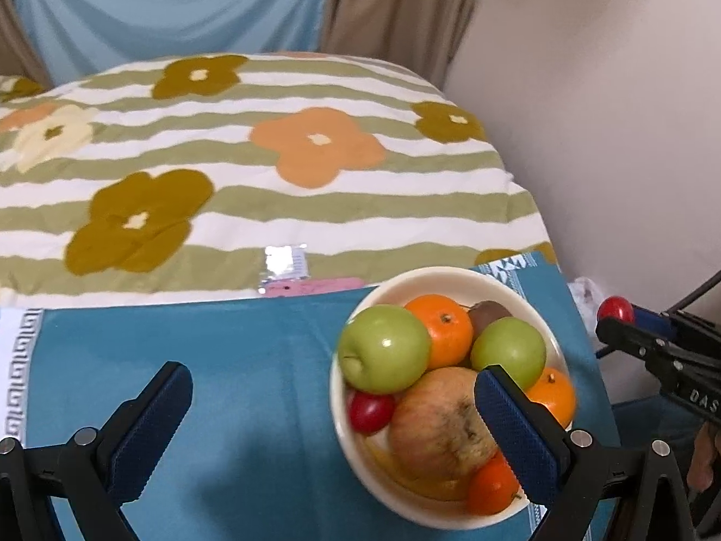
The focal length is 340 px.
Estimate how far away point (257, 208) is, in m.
0.564
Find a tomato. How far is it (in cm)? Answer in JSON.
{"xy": [492, 490], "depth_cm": 15.1}
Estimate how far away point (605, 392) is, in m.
0.240
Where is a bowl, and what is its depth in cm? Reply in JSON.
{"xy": [465, 286], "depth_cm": 26.5}
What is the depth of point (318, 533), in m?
0.169
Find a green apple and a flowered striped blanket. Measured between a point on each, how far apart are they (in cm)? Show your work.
Green apple: pixel (384, 348), depth: about 17.4 cm
Flowered striped blanket: pixel (136, 183), depth: about 54.9 cm
Difference in the image plane: about 45.9 cm
Depth difference = 54.9 - 17.4 = 37.5 cm
Straight-line distance = sqrt(difference in the image plane^2 + depth difference^2) = sqrt(45.9^2 + 37.5^2) = 59.3 cm
